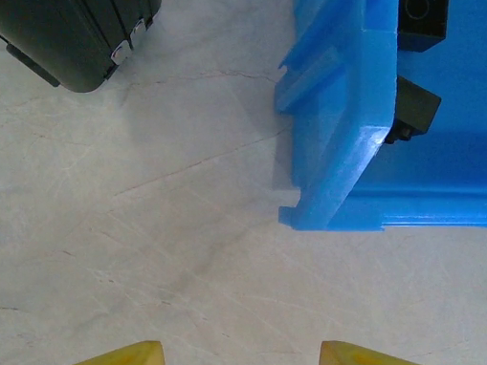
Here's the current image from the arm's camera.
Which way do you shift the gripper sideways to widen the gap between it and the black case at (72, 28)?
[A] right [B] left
[A] right
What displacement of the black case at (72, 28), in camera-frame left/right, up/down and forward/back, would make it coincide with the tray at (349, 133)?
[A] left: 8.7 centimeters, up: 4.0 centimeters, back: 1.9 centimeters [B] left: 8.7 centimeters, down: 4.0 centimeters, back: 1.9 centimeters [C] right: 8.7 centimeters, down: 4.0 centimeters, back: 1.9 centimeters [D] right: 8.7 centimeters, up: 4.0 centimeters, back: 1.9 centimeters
[C] right: 8.7 centimeters, down: 4.0 centimeters, back: 1.9 centimeters
